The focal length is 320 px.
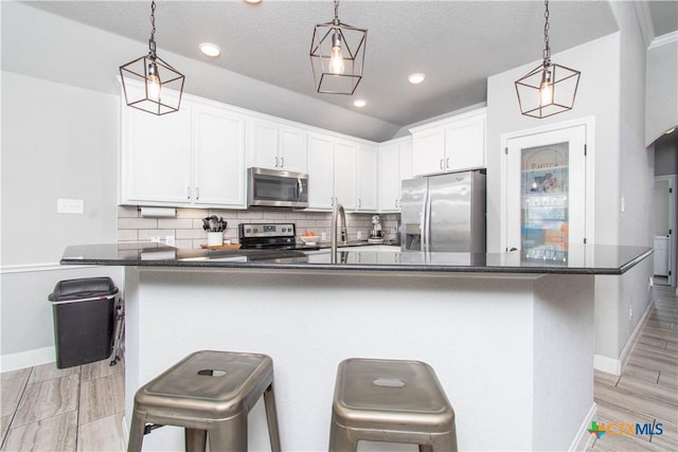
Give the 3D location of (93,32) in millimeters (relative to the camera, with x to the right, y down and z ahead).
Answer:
(-1923, -1521, 2504)

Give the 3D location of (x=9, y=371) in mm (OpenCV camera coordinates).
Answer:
(-2685, 1181, 2598)

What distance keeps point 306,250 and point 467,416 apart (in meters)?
2.69

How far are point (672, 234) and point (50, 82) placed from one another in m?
8.98

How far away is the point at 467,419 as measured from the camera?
1.26m

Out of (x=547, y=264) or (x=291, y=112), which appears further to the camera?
(x=291, y=112)

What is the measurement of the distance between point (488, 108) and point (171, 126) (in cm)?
319

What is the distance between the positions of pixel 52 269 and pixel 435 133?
13.7 ft

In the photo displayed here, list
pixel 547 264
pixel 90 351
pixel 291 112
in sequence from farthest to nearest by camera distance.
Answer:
pixel 291 112 > pixel 90 351 > pixel 547 264

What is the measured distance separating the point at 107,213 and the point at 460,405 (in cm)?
337

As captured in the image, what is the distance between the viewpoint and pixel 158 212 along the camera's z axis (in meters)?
3.07

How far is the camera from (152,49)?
5.67 ft

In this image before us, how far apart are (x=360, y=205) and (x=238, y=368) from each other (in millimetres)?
3733

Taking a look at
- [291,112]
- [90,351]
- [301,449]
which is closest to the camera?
[301,449]

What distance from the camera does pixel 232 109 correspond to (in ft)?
11.4

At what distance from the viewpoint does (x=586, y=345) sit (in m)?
1.65

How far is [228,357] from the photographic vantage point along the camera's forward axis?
3.85 feet

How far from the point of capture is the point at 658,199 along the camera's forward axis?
6230 mm

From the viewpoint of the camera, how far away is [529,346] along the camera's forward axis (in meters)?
1.20

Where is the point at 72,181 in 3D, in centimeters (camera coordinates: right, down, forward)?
(-243, -41, 291)

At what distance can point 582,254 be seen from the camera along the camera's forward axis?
4.59 ft

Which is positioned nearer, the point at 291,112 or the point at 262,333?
the point at 262,333

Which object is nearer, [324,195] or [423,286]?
[423,286]
